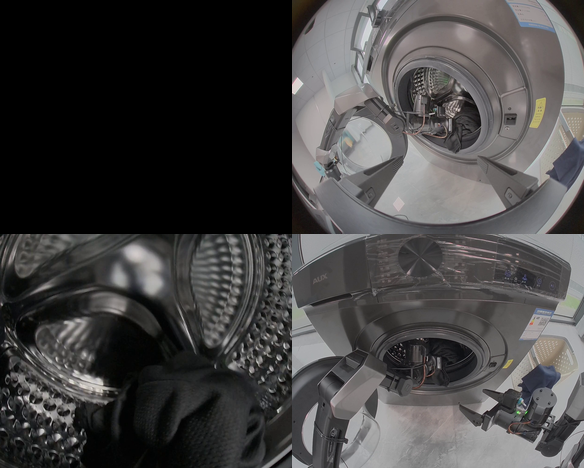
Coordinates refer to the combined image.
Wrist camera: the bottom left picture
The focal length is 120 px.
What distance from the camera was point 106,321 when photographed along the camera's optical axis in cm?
18.3

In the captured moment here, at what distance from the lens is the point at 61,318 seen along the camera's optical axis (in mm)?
173

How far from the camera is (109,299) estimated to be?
6.57 inches

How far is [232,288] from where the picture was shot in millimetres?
205

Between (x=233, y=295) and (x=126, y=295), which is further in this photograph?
(x=233, y=295)

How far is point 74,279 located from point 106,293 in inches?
1.95

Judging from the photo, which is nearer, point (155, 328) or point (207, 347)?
point (155, 328)

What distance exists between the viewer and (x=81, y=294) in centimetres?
15.8

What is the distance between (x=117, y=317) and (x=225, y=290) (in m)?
0.218

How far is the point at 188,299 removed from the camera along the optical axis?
175 millimetres

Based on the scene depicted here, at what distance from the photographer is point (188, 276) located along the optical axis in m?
0.159

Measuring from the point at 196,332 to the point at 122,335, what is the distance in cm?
12.9

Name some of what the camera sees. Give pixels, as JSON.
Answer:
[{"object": "black garment", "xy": [196, 419]}]

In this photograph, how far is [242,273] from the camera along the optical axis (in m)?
0.178

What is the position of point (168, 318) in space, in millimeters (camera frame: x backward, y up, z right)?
(-187, 52, 35)

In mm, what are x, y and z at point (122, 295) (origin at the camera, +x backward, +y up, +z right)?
(-165, 77, -33)

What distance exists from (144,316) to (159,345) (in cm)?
5.5
